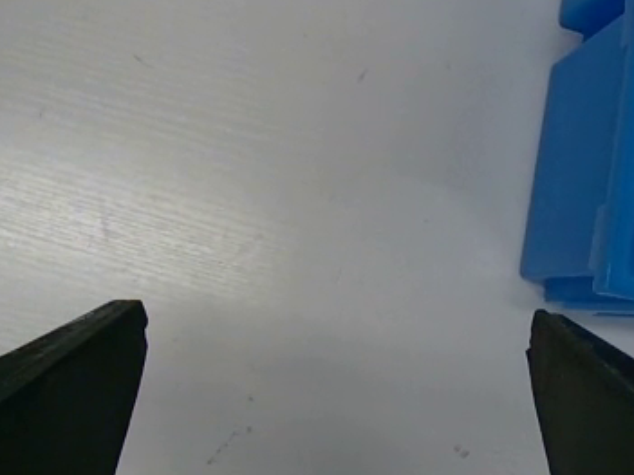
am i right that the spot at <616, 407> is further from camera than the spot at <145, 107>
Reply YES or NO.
NO

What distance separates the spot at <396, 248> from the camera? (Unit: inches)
15.1

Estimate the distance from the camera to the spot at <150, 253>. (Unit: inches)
14.4

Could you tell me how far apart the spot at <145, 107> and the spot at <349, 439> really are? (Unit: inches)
8.0

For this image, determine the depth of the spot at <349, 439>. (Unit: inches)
14.7

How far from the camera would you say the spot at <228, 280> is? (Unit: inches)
14.5

